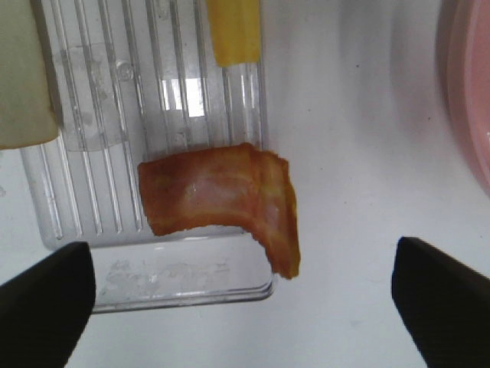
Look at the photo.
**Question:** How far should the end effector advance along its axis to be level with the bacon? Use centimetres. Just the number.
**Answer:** 7.5

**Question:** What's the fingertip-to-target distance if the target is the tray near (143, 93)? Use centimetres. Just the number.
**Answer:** 11.1

